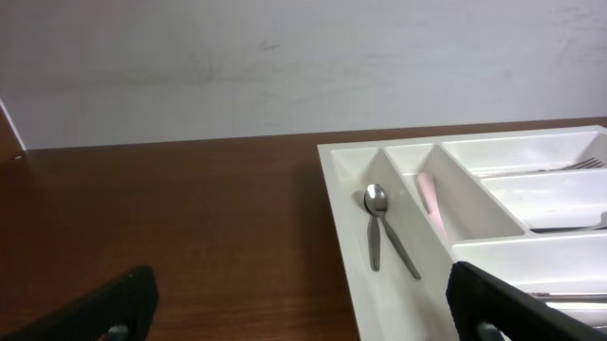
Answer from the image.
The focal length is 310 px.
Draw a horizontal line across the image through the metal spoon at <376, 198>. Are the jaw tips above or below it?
The jaw tips appear below the metal spoon at <376, 198> in the image.
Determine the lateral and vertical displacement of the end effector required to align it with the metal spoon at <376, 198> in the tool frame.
The gripper should go 9.0 centimeters to the right and 12.9 centimeters down.
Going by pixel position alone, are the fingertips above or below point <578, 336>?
The fingertips appear above point <578, 336> in the image.
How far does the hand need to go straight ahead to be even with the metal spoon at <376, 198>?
26.3 centimeters ahead.
